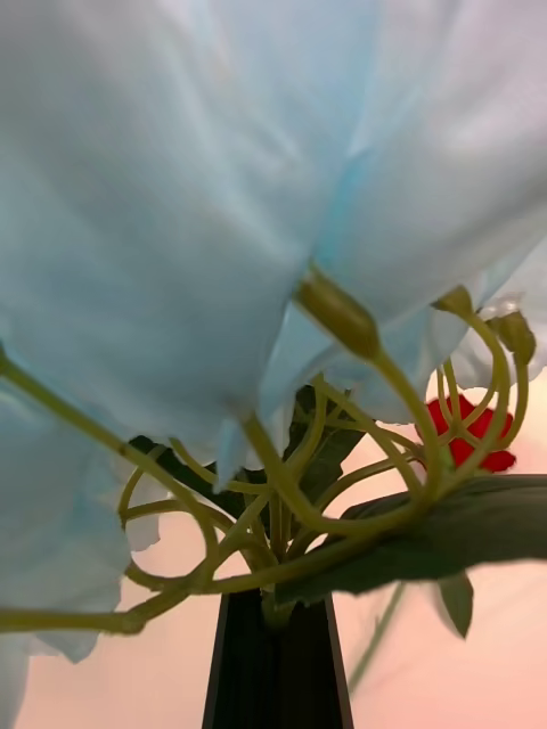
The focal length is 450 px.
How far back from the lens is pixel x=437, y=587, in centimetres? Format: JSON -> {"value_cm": 35.0}
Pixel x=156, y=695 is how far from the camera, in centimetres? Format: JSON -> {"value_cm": 34.1}
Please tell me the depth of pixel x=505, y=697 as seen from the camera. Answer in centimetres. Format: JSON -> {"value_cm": 29.5}
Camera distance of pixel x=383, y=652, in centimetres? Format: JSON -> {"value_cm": 32.8}
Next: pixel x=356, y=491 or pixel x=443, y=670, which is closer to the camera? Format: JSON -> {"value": "pixel x=443, y=670"}
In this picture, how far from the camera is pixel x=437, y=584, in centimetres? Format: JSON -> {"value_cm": 35.1}
